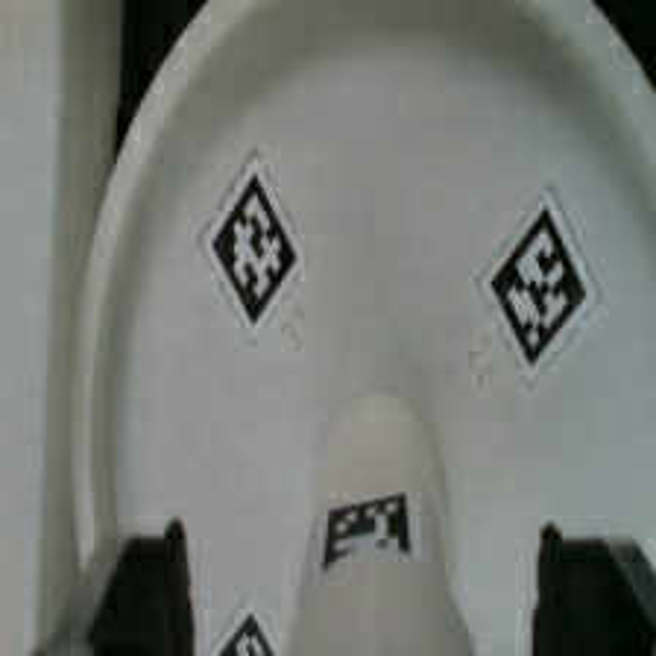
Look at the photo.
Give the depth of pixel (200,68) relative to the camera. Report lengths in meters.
Roughly 0.133 meters from the viewpoint.
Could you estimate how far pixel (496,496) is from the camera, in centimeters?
It's 15.0 centimeters away.
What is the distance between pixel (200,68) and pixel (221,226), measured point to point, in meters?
roughly 0.028 meters
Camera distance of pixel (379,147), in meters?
It's about 0.139 meters away.
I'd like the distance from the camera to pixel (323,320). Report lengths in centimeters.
Estimated at 14.9 centimeters.
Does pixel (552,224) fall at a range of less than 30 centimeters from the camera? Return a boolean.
true
